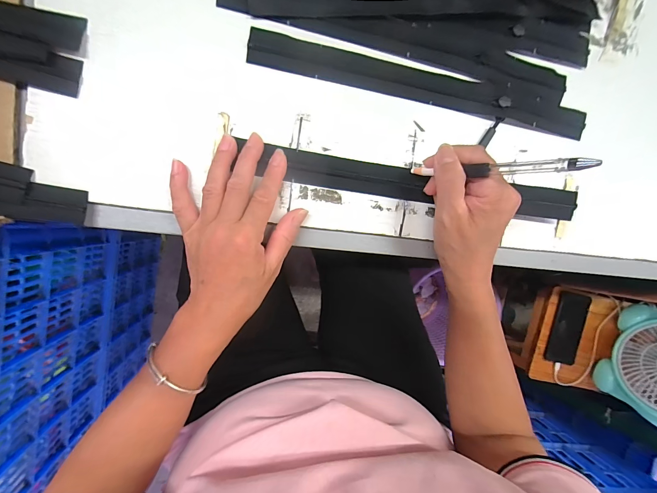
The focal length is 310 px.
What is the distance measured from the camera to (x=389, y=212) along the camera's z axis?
1.027 ft

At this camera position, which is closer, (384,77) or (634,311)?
(384,77)

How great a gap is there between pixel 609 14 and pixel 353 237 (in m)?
0.361

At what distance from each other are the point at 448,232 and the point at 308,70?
0.196m

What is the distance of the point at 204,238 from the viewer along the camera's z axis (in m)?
0.263

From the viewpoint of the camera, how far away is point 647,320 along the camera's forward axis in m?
0.686

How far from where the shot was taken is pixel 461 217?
0.841 feet

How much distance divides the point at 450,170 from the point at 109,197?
0.294m

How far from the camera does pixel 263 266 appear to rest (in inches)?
10.66

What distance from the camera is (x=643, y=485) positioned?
684 millimetres

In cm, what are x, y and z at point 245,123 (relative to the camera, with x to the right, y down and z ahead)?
(-7.5, -11.2, 28.3)

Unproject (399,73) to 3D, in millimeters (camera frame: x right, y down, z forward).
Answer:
(69, -168, 301)

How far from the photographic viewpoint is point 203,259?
0.264 m

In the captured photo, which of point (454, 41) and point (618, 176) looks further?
point (618, 176)

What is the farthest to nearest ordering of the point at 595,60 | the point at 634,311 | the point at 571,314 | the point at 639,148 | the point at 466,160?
1. the point at 571,314
2. the point at 634,311
3. the point at 639,148
4. the point at 595,60
5. the point at 466,160

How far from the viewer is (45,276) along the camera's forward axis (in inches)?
19.68

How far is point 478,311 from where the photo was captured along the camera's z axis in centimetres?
29.1

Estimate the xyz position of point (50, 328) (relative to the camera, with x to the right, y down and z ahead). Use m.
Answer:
(-0.472, 0.139, 0.528)

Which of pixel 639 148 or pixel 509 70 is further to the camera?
pixel 639 148

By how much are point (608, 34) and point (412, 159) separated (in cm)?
25.7

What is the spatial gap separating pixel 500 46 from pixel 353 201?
213mm

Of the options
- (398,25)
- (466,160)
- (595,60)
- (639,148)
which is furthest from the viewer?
(639,148)

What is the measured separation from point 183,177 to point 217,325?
5.19 inches
